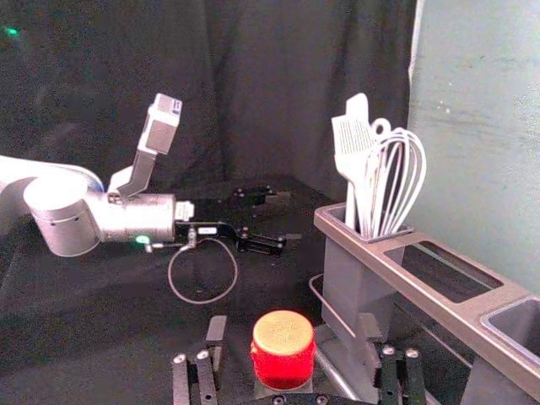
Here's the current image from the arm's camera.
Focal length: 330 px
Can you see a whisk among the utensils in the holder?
Yes, a whisk is standing in the holder with the other utensils.
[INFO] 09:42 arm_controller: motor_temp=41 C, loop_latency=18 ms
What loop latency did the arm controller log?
The arm controller logged a loop latency of 18 ms.
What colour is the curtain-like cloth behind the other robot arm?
The cloth behind the arm is black.
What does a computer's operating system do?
An operating system manages the computer's hardware and lets other programs run on it.
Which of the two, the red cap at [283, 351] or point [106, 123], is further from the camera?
It would be point [106, 123].
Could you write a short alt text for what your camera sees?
A robot arm reaches across a dark workspace beside a rack of kitchen utensils, with a lidded container near a gripper.
